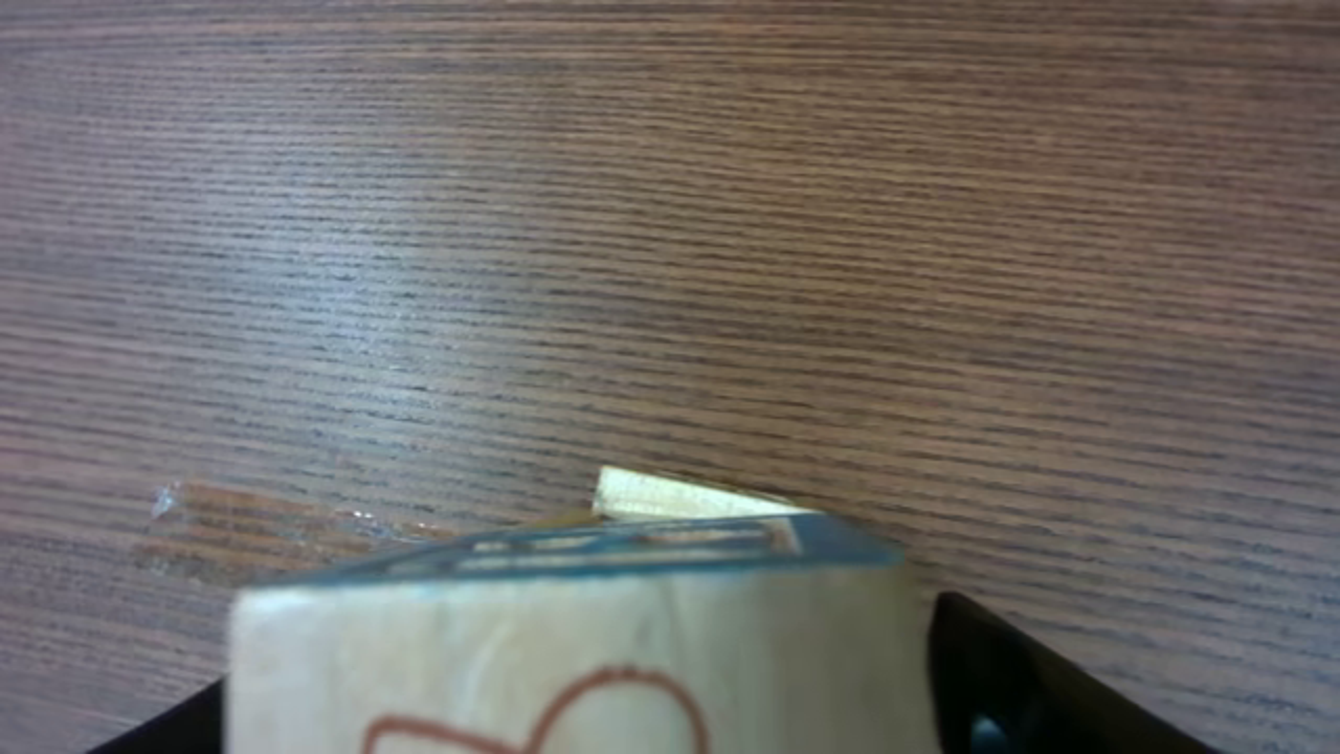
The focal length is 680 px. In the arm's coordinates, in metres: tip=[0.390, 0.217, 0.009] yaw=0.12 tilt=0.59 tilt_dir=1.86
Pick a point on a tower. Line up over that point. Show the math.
Tower: at (566, 650)
Going straight down, the gripper lands at: (662, 624)
Error right in the image ~ -0.003 m
Error up in the image ~ 0.005 m, ignoring height (the point only appears below the landing spot because of the viewpoint)
Image right, in the arm's axes = (cos(yaw), sin(yaw)) = (cos(0.12), sin(0.12)) = (0.993, 0.120)
Image up, in the arm's axes = (-sin(yaw), cos(yaw)) = (-0.120, 0.993)
Move = error right * image right + error up * image up = -0.003 * (0.993, 0.120) + 0.005 * (-0.120, 0.993) = (-0.004, 0.005) m
Target = tip + move = (0.390, 0.217) + (-0.004, 0.005) = (0.386, 0.222) m
Distance to move = sqrt((-0.004)**2 + 0.005**2) = 0.006 m
Lined up already (within 0.02 m)? 0.006 < 0.02, so yes
